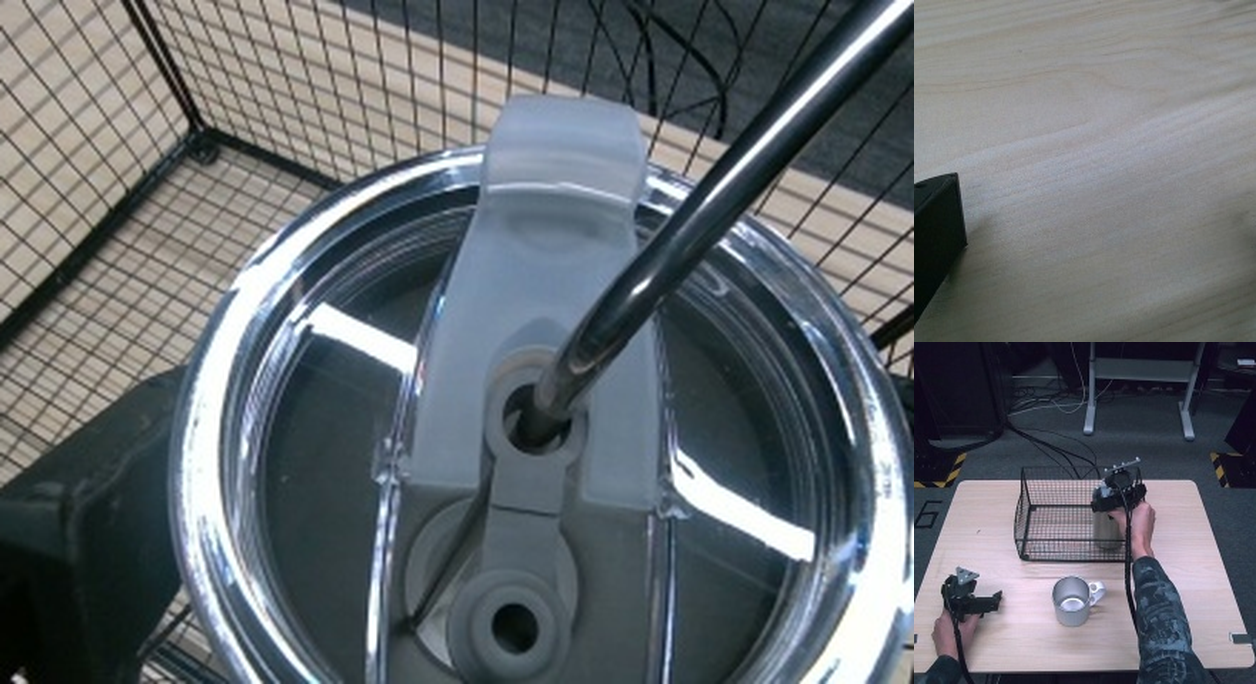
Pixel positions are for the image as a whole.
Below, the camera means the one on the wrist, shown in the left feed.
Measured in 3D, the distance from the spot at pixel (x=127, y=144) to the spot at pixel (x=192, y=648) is 24.9 centimetres.
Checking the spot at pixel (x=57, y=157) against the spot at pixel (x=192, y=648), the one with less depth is the spot at pixel (x=192, y=648).
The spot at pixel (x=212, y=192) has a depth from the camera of 31.2 centimetres.
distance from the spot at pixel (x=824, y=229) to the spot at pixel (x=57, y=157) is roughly 38.9 centimetres
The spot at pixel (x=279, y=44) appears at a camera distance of 35.8 centimetres.
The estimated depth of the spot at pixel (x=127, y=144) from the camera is 32.5 centimetres.
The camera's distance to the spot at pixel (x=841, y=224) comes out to 30.1 centimetres.
